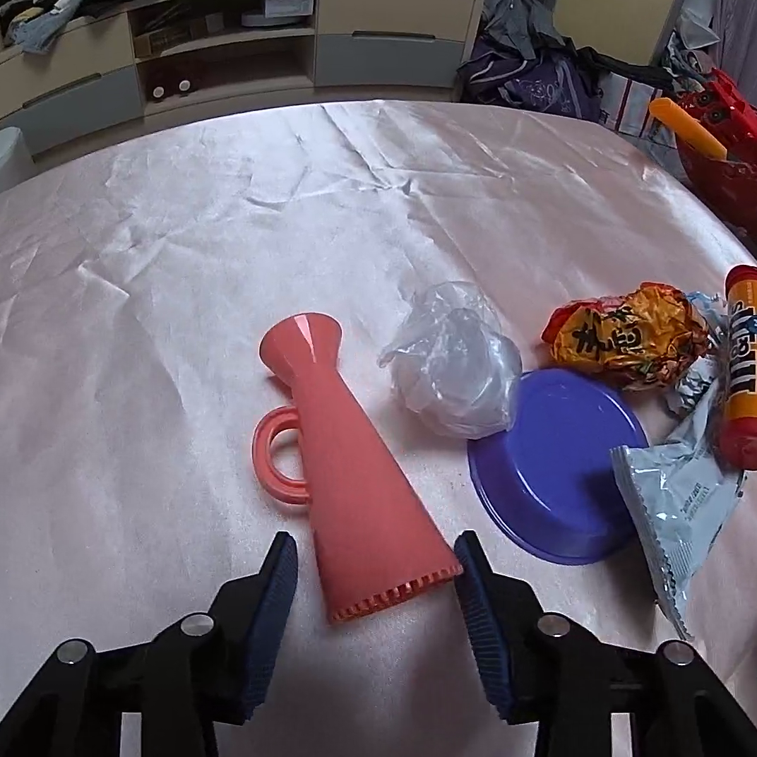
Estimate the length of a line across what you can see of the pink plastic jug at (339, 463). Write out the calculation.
Actual size ~ 3.8 cm
Edge pixels: (272, 497), (383, 442)
Size in the image = sqrt((383 - 272)**2 + (497 - 442)**2) = 124 px
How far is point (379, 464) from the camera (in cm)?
11.9
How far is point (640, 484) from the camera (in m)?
0.112
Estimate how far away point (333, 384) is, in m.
0.136
